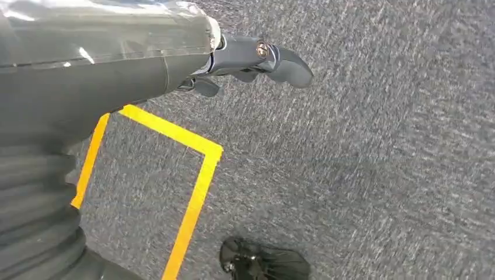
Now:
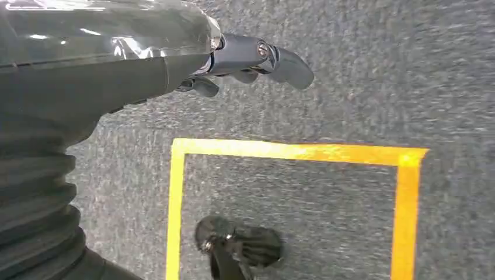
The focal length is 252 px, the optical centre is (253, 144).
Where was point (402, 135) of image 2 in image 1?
[415, 140]
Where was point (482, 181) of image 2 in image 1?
out of view
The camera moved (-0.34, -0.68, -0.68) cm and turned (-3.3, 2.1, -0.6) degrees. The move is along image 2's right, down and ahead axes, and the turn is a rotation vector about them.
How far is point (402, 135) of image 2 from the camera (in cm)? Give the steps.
Match in image 1: (415, 140)
Lens distortion: small
Corrected for the turn = (415, 140) rotated by (3.3, -2.1, 0.6) degrees = (403, 127)
Disparity in y = 127 - 135 = -8 px, too small to triangulate
Depth ≈ 24.9 cm
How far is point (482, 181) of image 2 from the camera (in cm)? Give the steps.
Match in image 1: out of view, so can't triangulate
Depth ≈ 23.0 cm
